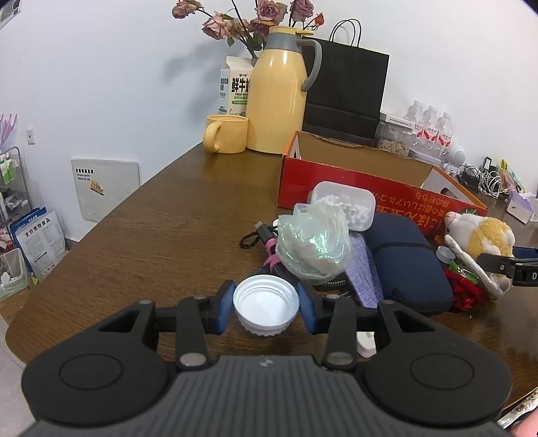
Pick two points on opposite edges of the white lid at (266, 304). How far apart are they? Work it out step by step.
True size ≈ 3.4 cm
Edge pixels: (237, 314), (297, 294)
Size in the image = √((297 − 237)² + (314 − 294)²) = 63 px
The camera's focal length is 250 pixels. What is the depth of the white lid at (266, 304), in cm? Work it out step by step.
Depth = focal length × true size / size in the image = 250 × 3.4 / 63 = 13.5 cm
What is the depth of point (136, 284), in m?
0.194
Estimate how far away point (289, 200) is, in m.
0.337
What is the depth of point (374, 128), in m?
0.640
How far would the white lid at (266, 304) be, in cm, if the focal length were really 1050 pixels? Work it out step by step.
Depth = focal length × true size / size in the image = 1050 × 3.4 / 63 = 56.7 cm
